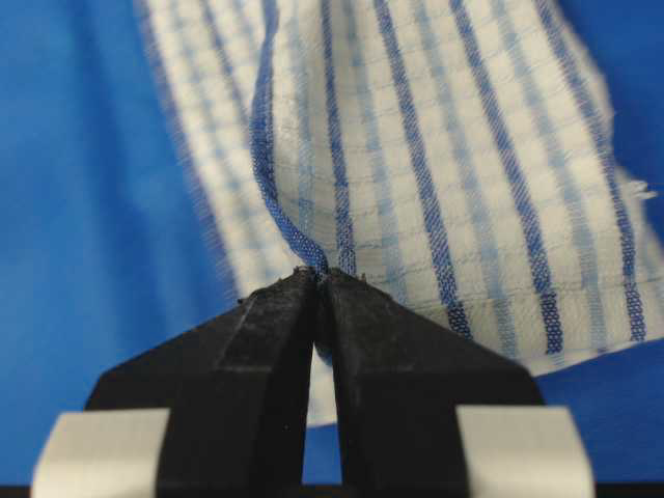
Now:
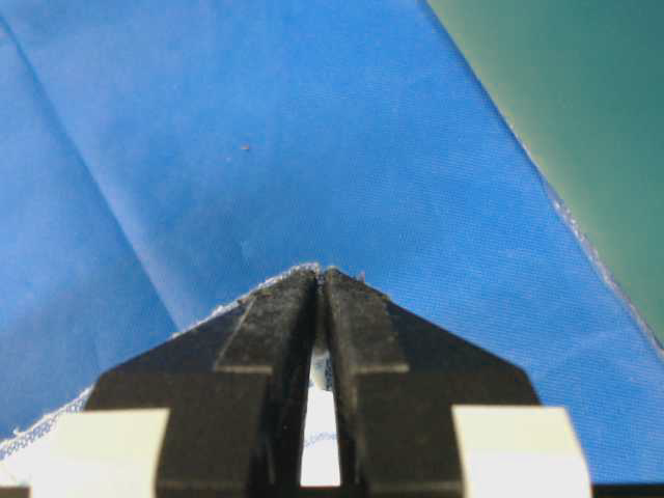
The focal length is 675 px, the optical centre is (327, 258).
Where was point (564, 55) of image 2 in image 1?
out of view
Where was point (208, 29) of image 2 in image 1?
out of view
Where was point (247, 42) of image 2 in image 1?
out of view
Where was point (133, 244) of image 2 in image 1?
out of view
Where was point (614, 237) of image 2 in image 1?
out of view
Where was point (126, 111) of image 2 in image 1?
out of view
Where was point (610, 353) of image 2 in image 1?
out of view
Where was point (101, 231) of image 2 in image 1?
out of view
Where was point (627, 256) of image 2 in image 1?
out of view
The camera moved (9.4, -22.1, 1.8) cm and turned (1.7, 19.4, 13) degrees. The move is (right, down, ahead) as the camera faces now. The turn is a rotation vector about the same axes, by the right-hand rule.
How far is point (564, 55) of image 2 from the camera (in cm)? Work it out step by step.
Match in image 1: out of view, so can't triangulate
Depth ~ 31.5 cm
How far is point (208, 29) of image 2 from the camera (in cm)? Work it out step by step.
Match in image 1: out of view, so can't triangulate
Depth ~ 30.7 cm
